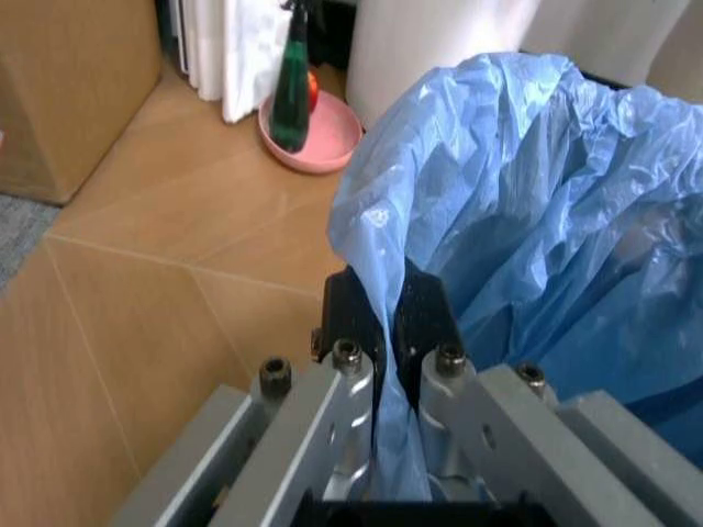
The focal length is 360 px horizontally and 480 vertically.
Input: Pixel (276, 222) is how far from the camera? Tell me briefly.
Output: I'd say 60.6 centimetres.
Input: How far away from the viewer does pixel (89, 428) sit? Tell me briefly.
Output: About 38.8 centimetres.
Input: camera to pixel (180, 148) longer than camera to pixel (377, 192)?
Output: yes
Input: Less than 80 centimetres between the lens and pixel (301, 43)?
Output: yes
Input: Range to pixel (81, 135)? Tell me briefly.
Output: That's 52.9 centimetres.
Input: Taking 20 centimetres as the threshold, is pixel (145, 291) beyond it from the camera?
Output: yes
